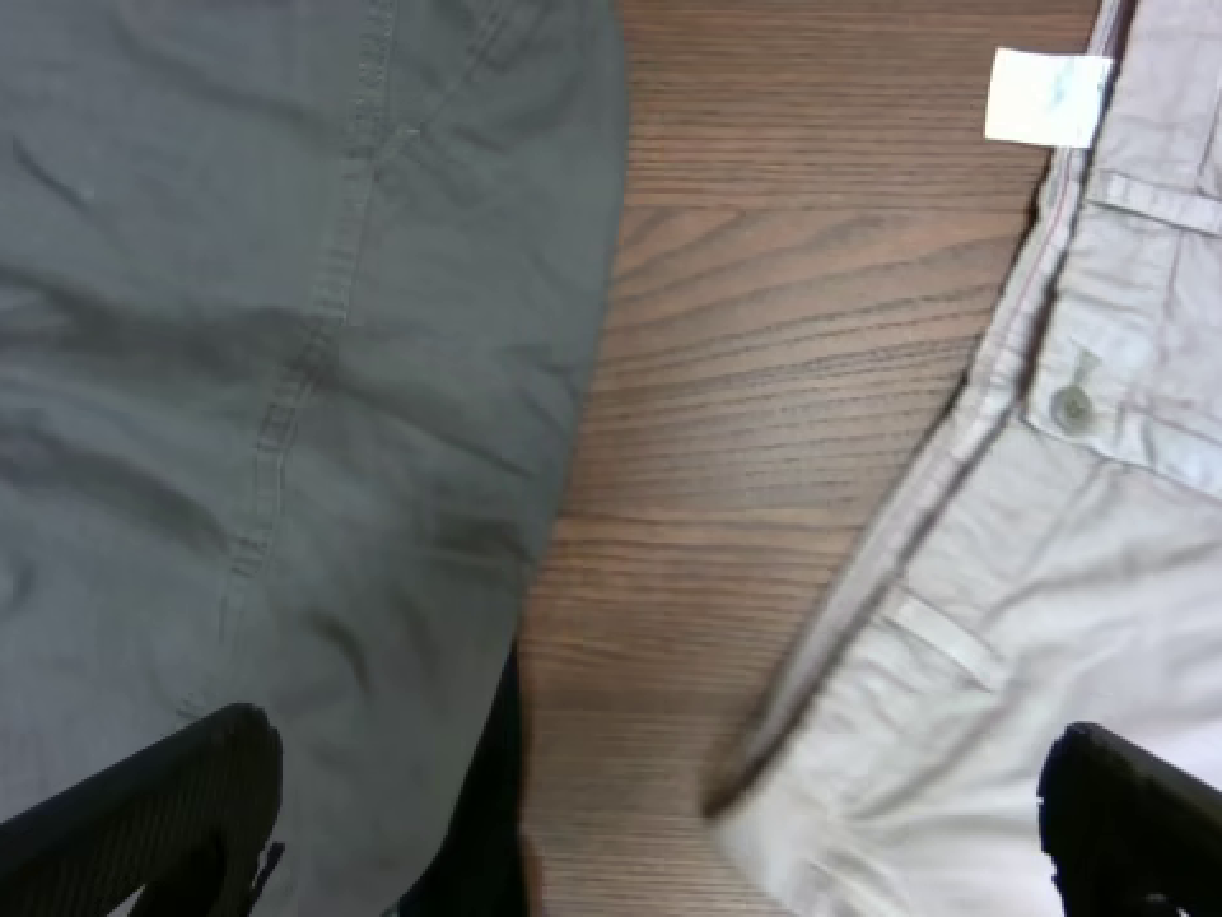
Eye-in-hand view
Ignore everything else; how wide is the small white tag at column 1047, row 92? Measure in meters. 0.046 m wide.
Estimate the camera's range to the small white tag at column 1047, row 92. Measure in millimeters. 331 mm from the camera.
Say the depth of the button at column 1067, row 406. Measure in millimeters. Its depth is about 330 mm.
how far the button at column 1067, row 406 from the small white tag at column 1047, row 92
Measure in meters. That's roughly 0.127 m.
